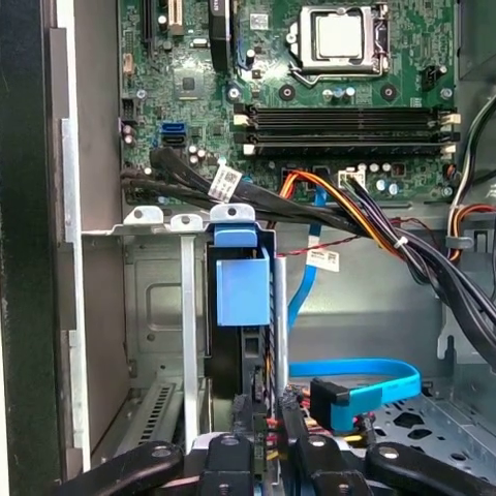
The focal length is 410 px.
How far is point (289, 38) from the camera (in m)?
0.293
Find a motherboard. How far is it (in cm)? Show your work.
Pixel: (266, 88)
Endpoints: (121, 101), (454, 101)
Span in pixels = 454 − 121 = 333 px
Real span ≈ 24.1 cm
Depth = focal length × real span / span in pixels = 410 × 24.1 / 333 = 29.7 cm
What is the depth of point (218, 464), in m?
0.098
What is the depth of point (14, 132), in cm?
13.8
